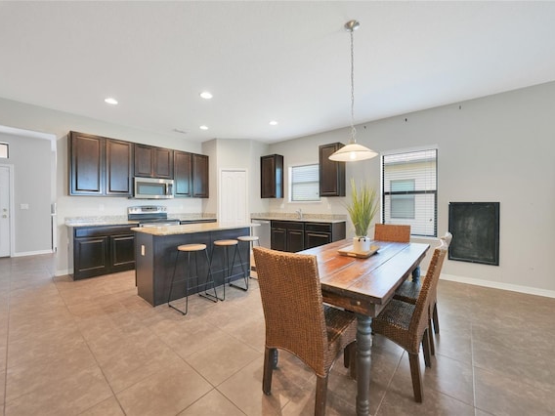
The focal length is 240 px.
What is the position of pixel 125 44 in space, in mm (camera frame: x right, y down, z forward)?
(-1483, -1603, 2414)

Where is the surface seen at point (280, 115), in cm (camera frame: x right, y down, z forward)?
(7, -164, 430)

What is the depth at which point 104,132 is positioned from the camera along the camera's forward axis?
15.3 ft

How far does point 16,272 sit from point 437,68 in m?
7.20

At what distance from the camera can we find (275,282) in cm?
142

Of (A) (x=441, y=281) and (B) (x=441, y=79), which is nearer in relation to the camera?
(B) (x=441, y=79)

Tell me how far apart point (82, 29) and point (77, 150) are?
8.46 ft

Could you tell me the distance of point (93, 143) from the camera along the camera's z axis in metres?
4.32

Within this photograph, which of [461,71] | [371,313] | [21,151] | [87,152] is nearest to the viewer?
[371,313]

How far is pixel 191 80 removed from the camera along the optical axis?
312 centimetres

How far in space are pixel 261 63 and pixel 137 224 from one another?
365 cm

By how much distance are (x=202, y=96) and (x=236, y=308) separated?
2.98m

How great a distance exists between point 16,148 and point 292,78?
6564 mm

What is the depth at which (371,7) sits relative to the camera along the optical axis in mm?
1914

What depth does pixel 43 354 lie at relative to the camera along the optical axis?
2.05m

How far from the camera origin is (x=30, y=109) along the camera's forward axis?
3.94 meters

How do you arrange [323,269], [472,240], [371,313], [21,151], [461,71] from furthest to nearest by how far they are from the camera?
[21,151]
[472,240]
[461,71]
[323,269]
[371,313]

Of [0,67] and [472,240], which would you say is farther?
[472,240]

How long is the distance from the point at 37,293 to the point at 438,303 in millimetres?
5297

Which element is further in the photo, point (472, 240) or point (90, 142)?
point (90, 142)

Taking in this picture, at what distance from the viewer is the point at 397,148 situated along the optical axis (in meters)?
4.26

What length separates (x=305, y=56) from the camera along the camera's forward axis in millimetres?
2566

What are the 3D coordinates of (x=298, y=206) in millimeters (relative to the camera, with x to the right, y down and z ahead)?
(519, -34, 5803)
